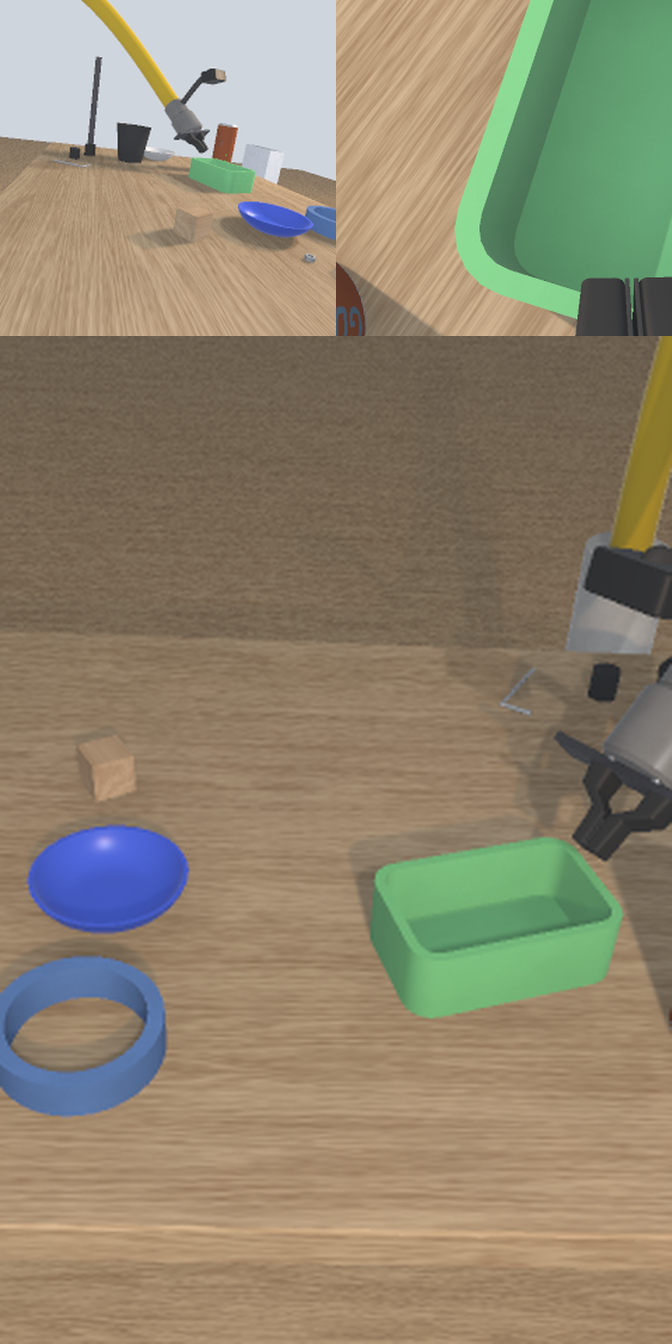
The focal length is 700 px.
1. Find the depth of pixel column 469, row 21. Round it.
0.24m
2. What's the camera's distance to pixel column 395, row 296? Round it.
0.23m
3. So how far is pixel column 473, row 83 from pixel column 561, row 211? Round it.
0.05m
